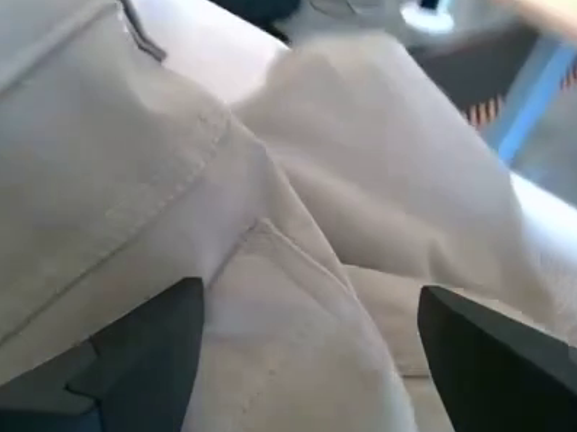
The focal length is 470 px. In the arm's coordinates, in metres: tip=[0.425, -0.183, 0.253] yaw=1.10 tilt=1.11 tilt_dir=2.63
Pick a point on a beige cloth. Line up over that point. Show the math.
Beige cloth: pixel (93, 147)
Where the gripper would land: (301, 345)
Error right in the picture ~ -0.054 m
Error up in the picture ~ 0.033 m
Picture right, in the arm's axes = (cos(yaw), sin(yaw)) = (cos(1.10), sin(1.10)) = (0.454, 0.891)
Picture up, in the arm's axes = (-sin(yaw), cos(yaw)) = (-0.891, 0.454)
Move = error right * picture right + error up * picture up = -0.054 * (0.454, 0.891) + 0.033 * (-0.891, 0.454) = (-0.054, -0.033) m
Goal = tip + move = (0.425, -0.183) + (-0.054, -0.033) = (0.371, -0.216) m
Distance to move = sqrt((-0.054)**2 + (-0.033)**2) = 0.063 m
Lined up already (within 0.02 m)? 0.063 >= 0.02, so no
